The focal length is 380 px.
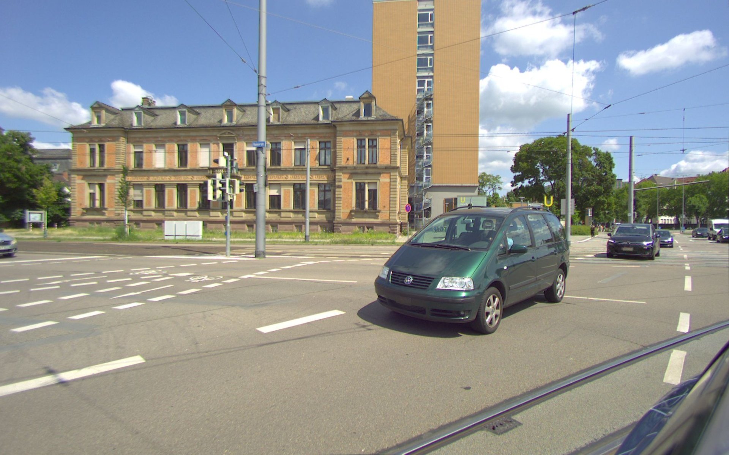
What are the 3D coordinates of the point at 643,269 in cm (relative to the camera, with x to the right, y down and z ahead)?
(914, 145, 1214)

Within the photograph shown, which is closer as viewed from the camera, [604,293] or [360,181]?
[604,293]

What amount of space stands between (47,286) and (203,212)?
3219 centimetres

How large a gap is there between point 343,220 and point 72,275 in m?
26.9

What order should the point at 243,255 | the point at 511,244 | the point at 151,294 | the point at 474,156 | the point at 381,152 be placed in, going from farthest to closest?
the point at 474,156 → the point at 381,152 → the point at 243,255 → the point at 151,294 → the point at 511,244

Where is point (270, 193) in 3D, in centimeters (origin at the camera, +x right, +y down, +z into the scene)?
(-916, -297, 3871)

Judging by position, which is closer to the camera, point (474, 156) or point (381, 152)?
point (381, 152)

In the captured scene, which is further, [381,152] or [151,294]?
[381,152]

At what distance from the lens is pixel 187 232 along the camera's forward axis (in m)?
29.0

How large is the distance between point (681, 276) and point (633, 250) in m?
7.23

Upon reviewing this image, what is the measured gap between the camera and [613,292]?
807 cm

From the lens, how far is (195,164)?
39.8 meters

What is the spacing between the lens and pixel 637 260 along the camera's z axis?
53.0ft

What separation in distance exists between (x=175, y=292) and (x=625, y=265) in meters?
14.7

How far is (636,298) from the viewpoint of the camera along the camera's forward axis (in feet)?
25.0

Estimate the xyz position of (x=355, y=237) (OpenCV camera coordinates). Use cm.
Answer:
(-30, 102, 2732)

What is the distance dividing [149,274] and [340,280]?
5504mm

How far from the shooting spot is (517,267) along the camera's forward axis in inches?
221

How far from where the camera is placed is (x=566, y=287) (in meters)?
8.62

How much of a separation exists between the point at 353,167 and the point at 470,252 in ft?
104

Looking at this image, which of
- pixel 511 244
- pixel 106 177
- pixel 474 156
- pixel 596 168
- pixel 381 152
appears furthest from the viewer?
pixel 596 168

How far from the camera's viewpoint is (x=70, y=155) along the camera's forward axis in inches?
1613

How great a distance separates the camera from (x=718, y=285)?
30.1ft
